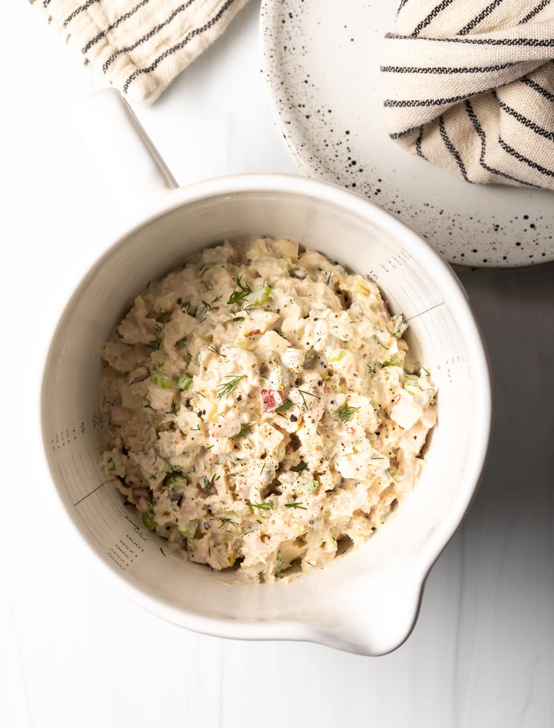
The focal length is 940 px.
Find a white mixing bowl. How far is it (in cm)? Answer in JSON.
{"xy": [435, 341], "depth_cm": 40.2}
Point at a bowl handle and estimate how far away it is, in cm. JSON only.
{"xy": [123, 148], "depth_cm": 35.4}
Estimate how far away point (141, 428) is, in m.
0.41
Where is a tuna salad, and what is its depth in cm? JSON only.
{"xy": [263, 410], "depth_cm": 40.5}
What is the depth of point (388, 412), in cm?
41.3
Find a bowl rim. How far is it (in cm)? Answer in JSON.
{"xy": [419, 253], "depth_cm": 36.0}
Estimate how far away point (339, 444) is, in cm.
40.7
